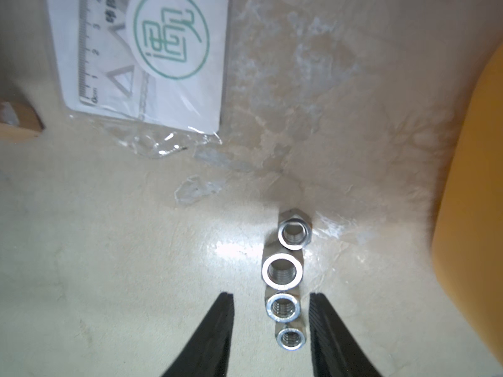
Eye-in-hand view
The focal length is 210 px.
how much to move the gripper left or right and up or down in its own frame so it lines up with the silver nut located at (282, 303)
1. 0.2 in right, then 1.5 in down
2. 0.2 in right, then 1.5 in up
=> 1. 0.2 in right, then 1.5 in down
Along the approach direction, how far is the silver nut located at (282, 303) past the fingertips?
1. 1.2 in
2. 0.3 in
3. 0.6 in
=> 1. 1.2 in
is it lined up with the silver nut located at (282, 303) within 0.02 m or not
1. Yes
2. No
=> 2. No
